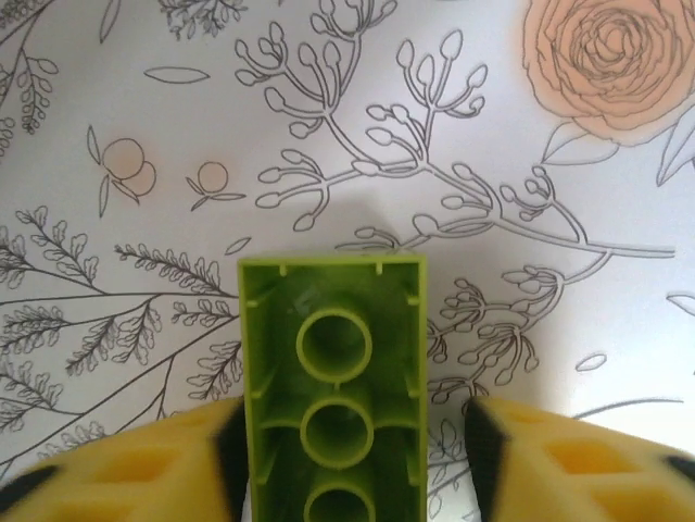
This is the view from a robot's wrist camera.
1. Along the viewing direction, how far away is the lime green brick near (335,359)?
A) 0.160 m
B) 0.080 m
B
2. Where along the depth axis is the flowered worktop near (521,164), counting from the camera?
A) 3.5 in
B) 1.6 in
A
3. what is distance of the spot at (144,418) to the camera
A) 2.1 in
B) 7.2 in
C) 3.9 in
C
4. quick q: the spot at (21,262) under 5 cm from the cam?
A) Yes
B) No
B
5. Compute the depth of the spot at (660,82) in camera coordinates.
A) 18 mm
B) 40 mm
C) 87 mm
C
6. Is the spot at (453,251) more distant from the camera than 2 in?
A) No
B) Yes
B
